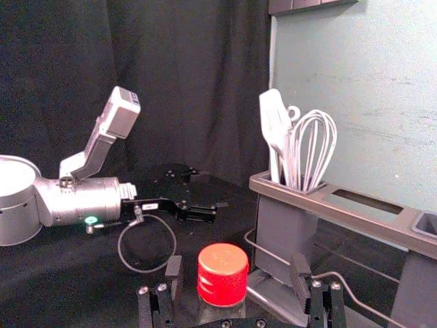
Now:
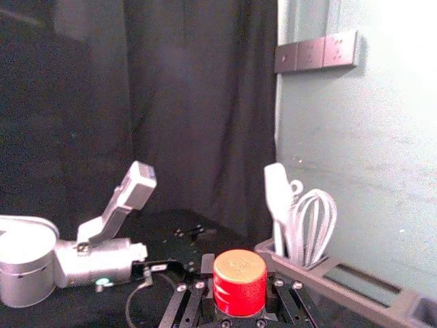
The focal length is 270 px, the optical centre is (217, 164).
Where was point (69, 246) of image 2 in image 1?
[52, 183]
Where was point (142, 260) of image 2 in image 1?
[132, 198]
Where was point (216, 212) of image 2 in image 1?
[209, 164]
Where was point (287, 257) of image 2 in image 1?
[284, 183]
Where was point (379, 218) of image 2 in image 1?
[374, 163]
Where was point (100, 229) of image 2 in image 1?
[82, 162]
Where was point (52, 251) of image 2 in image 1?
[33, 186]
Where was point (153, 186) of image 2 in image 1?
[137, 111]
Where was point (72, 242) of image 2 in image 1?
[54, 180]
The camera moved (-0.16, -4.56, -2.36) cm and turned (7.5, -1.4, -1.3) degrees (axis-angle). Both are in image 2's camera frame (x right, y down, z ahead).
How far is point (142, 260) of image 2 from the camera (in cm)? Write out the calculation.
In image 1: (132, 198)
Lens distortion: small
Without the rotation = (132, 198) rotated by (-7.5, 1.4, 1.3) degrees = (136, 232)
Disparity in y = 232 - 260 = -28 px
Pixels from centre = 232 - 164 = 68 px
Depth = (focal length · move down - pixels from centre · move ahead) / disparity = (270 · (-4.56) - 68 · (-2.36)) / (-28) = (-1231.2 - (-160.48)) / (-28) = -1070.72 / (-28) = 38.2 cm
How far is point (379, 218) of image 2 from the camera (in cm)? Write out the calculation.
In image 1: (374, 163)
Lens distortion: small
Without the rotation = (374, 163) rotated by (-7.5, 1.4, 1.3) degrees = (384, 203)
Disparity in y = 203 - 218 = -15 px
Pixels from centre = 203 - 164 = 39 px
Depth = (focal length · move down - pixels from centre · move ahead) / disparity = (270 · (-4.56) - 39 · (-2.36)) / (-15) = (-1231.2 - (-92.04)) / (-15) = -1139.16 / (-15) = 75.9 cm
